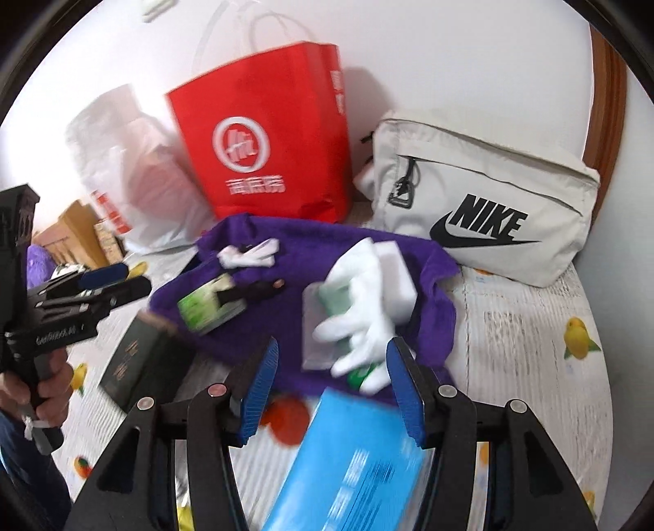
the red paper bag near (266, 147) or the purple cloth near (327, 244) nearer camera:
The red paper bag
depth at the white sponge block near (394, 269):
9.8 in
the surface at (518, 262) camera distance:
10.0 in
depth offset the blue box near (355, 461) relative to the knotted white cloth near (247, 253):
-8.1 in
